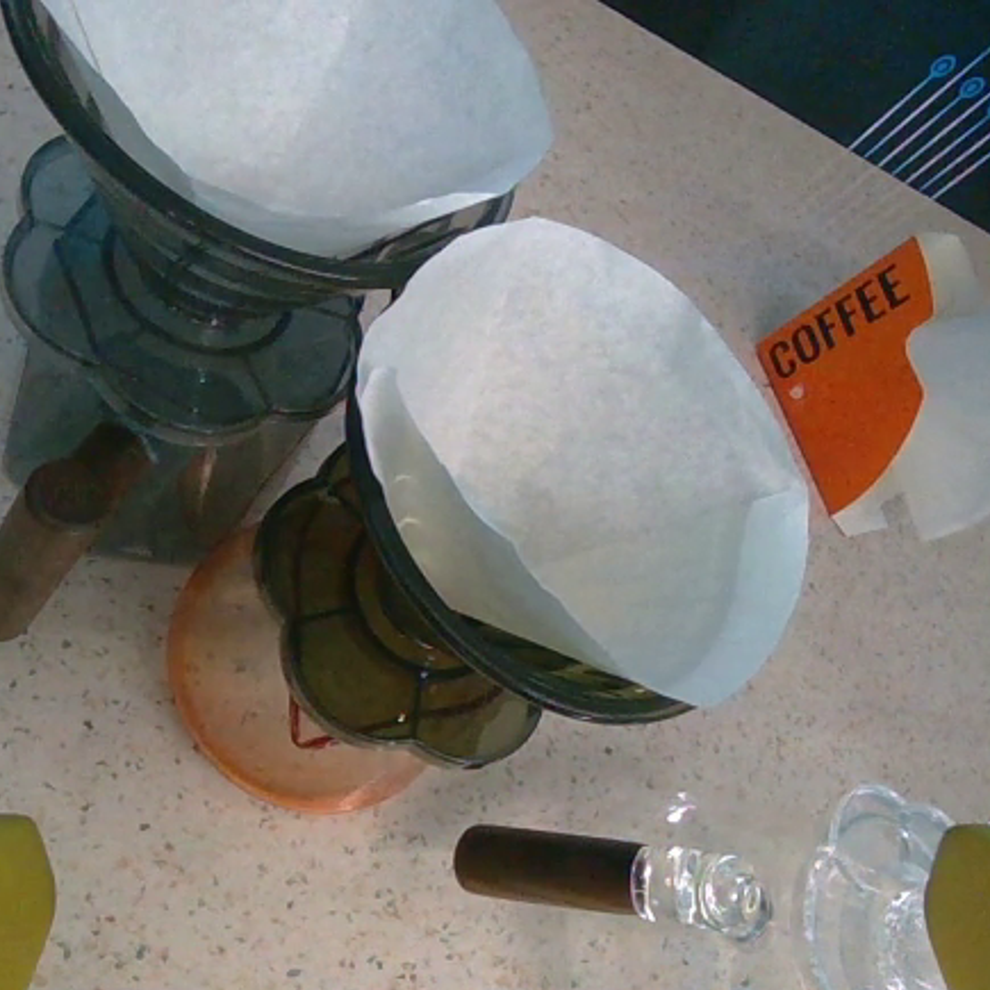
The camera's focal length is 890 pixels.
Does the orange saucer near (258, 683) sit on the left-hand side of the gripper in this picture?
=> Yep.
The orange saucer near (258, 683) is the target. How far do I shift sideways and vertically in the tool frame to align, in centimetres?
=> 8 to the left, then 10 down
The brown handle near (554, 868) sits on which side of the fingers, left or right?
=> right
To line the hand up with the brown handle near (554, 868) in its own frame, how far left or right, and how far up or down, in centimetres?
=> 2 to the right, then 13 down
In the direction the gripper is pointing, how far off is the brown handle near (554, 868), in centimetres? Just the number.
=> 12
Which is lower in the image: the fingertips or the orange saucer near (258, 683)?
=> The fingertips.
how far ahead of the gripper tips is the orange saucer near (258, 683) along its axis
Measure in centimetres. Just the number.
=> 17
